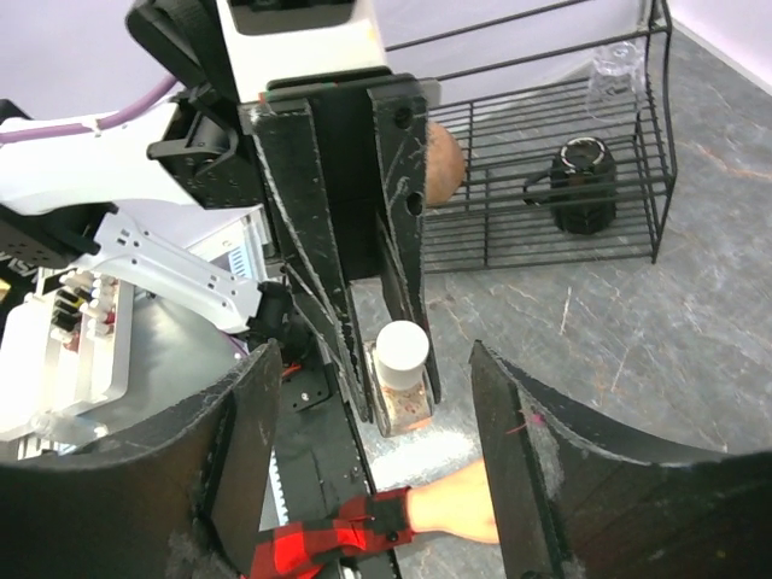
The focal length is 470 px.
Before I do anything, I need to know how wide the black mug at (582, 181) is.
4.2 inches.
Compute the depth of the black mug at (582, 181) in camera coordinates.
22.1 inches.
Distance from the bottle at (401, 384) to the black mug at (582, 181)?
19.2 inches.
